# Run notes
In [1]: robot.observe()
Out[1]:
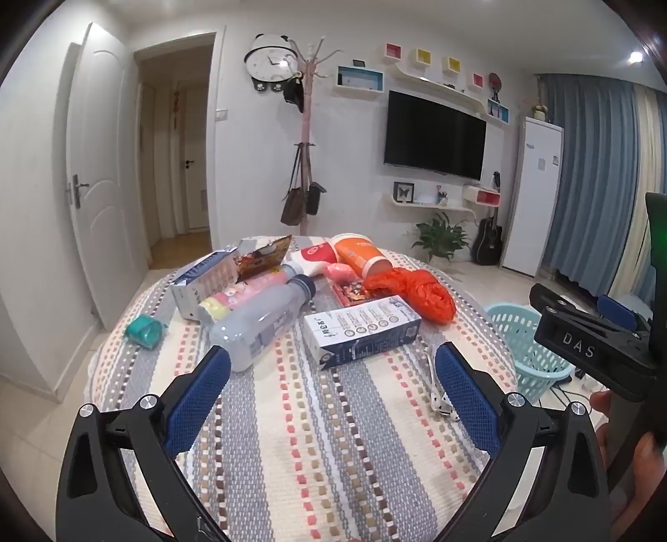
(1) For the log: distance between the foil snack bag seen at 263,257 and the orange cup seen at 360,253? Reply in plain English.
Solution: ~0.17 metres
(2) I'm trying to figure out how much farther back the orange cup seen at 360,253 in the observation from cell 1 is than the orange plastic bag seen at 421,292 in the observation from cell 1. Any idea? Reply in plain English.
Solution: The orange cup seen at 360,253 in the observation from cell 1 is farther by 0.09 metres.
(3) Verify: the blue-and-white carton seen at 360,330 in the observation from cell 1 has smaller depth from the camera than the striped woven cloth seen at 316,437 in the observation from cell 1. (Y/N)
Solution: N
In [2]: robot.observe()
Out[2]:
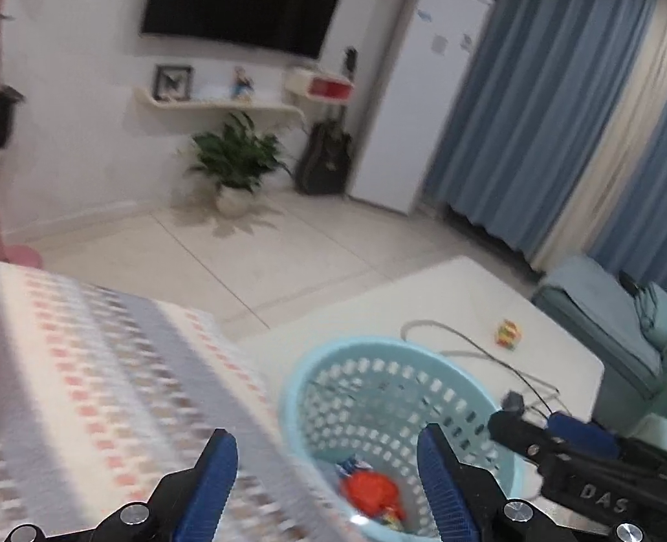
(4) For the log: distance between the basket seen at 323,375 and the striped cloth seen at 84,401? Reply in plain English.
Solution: The distance is about 0.28 metres.
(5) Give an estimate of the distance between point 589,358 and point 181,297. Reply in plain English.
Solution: I'd say 1.49 metres.
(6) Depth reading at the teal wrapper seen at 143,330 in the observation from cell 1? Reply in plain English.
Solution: I'd say 0.25 metres.
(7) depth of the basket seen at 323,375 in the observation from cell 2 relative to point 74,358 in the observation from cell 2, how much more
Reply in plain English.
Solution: By about 0.23 metres.
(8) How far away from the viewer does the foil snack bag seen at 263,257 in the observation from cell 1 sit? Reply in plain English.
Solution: The camera is 0.33 metres from the foil snack bag seen at 263,257 in the observation from cell 1.
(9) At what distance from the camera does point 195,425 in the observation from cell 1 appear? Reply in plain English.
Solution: Close to 0.07 metres.
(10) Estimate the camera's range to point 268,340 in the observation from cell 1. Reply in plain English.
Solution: Roughly 0.27 metres.
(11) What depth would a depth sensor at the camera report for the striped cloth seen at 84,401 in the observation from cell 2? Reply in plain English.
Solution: The camera is 0.19 metres from the striped cloth seen at 84,401 in the observation from cell 2.
